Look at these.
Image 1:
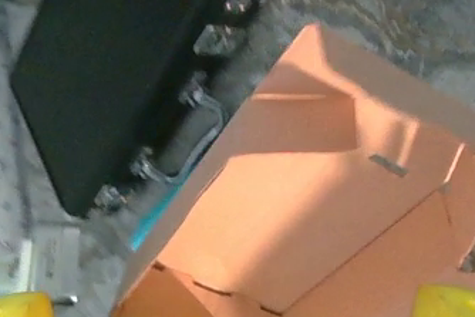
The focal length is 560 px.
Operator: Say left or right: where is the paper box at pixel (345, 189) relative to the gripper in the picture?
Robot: right
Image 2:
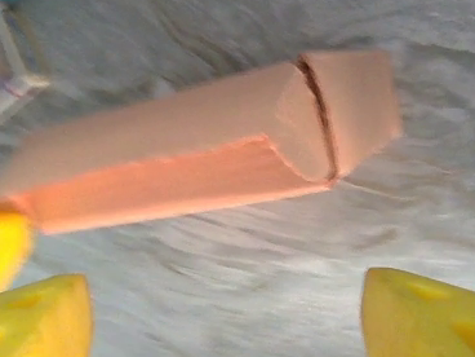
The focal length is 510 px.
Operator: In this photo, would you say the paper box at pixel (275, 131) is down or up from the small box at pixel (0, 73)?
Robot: down
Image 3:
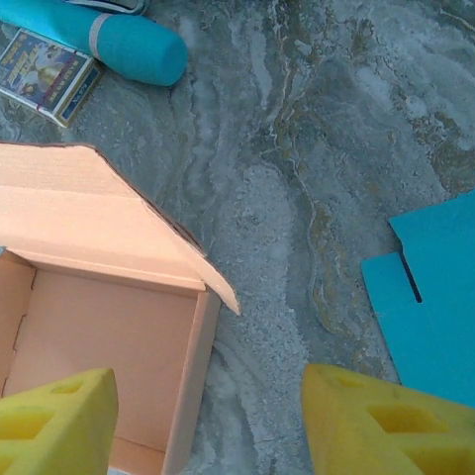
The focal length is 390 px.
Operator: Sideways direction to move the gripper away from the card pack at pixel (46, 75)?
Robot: right
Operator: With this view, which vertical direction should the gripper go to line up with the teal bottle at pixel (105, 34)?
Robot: up
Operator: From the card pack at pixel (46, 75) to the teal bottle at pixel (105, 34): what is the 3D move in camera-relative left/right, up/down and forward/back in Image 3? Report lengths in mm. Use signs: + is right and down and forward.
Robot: (+57, -16, -31)
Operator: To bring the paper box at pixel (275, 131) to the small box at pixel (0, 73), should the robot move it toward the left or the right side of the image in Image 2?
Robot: left
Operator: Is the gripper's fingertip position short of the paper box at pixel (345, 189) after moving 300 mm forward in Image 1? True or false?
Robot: false
